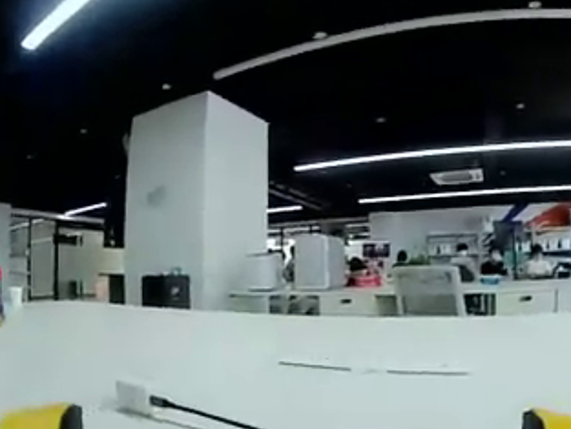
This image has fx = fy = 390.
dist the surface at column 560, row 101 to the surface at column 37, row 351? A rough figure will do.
469 centimetres
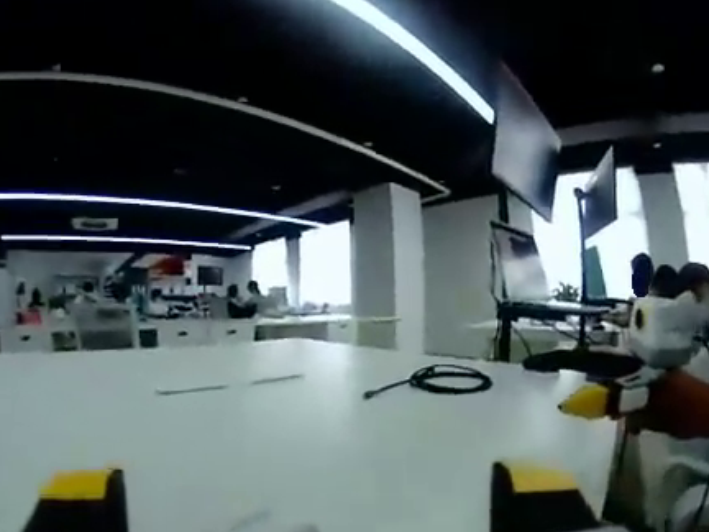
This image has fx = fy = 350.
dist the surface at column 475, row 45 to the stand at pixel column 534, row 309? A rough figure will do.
235 centimetres
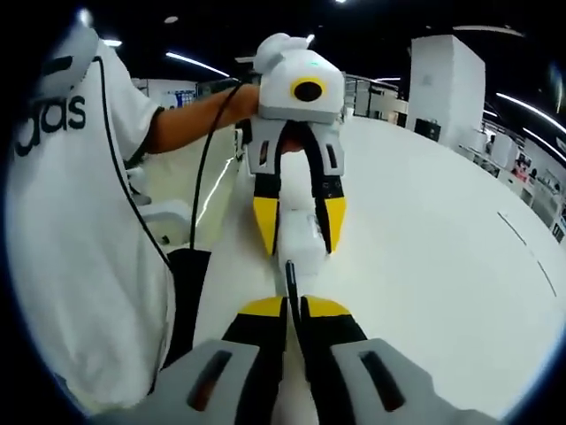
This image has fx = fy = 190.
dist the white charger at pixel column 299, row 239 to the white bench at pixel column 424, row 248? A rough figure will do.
15 centimetres
